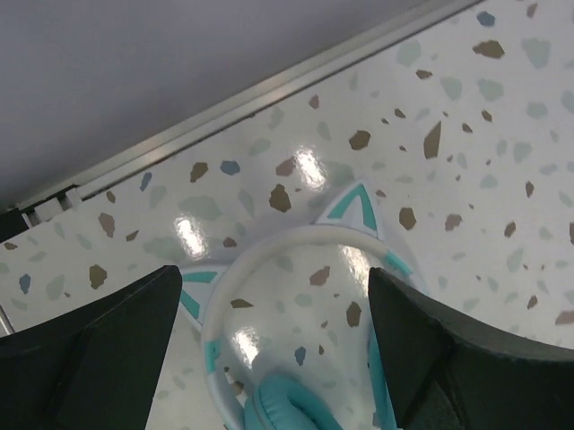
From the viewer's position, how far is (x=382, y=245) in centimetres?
27.2

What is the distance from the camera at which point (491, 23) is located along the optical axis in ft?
0.95

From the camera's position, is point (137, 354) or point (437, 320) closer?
point (437, 320)

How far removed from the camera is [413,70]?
290 mm

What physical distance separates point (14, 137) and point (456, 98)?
330 millimetres

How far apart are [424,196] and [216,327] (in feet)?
0.65

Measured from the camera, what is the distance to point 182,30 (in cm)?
20.6

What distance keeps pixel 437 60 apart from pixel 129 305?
11.72 inches

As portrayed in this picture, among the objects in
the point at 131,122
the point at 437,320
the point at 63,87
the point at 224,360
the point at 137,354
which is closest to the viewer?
the point at 437,320

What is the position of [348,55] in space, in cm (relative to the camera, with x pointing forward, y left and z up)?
(29.0, -4.6, 13.5)

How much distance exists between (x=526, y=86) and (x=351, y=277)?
8.65 inches

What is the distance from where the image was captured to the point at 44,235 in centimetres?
28.4

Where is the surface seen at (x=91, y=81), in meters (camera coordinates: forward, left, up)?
(0.211, 0.123, 0.083)

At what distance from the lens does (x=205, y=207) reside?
0.29 meters

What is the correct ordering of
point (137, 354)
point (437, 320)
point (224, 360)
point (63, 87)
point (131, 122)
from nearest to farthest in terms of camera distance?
point (437, 320), point (137, 354), point (63, 87), point (131, 122), point (224, 360)

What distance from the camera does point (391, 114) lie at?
0.29 metres

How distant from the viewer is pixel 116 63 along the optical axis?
0.675 feet

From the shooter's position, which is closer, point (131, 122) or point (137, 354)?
point (137, 354)

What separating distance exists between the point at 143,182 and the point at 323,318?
0.19 metres

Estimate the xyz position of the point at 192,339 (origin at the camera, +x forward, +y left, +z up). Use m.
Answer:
(0.289, 0.083, -0.101)

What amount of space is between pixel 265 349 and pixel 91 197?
192 millimetres

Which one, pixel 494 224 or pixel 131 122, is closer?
pixel 131 122

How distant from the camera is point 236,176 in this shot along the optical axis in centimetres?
28.8
